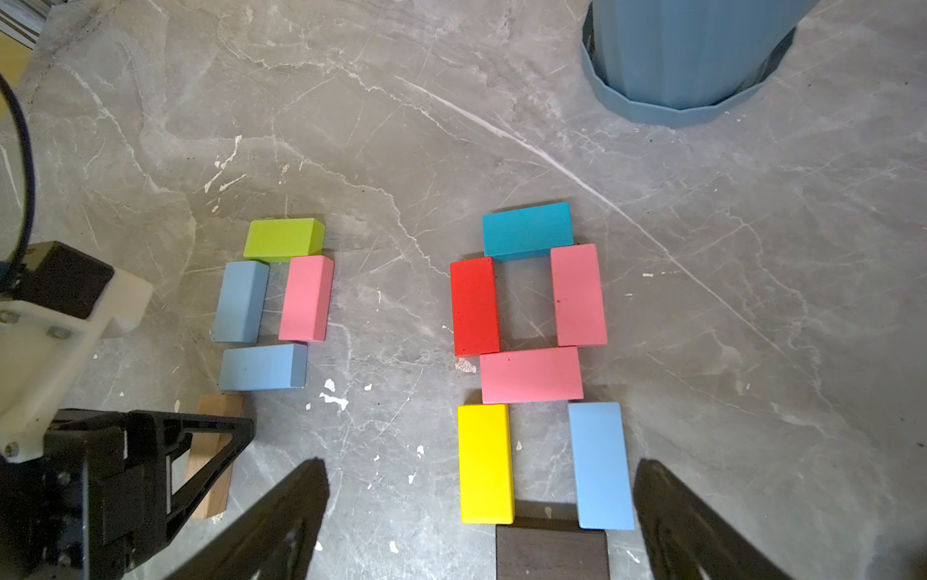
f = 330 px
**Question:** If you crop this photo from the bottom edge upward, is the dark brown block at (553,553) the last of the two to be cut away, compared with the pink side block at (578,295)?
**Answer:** no

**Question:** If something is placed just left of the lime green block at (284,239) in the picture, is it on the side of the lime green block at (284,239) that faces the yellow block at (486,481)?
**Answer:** no

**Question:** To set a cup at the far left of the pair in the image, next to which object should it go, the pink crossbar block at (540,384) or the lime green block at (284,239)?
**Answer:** the lime green block

